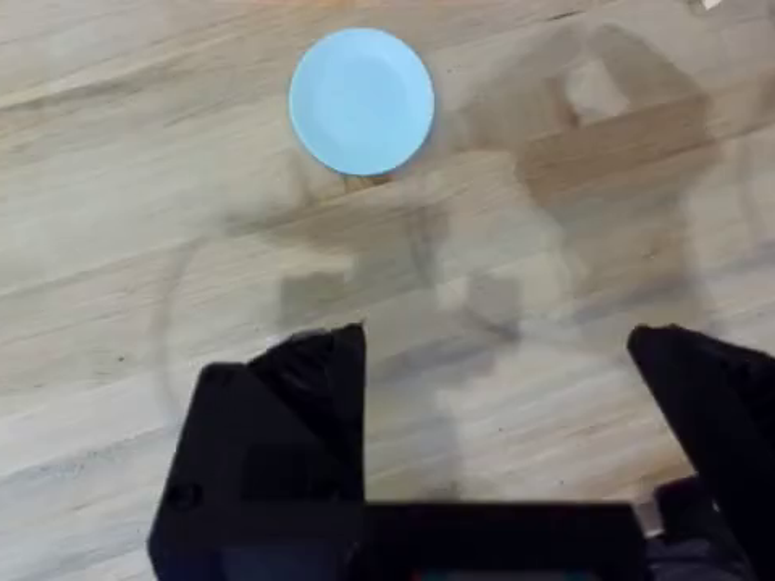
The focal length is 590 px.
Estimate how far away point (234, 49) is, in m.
0.464
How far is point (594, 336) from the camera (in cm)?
49.9
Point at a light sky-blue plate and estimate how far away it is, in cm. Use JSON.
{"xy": [360, 81], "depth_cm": 46.7}
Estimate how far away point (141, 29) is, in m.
0.458
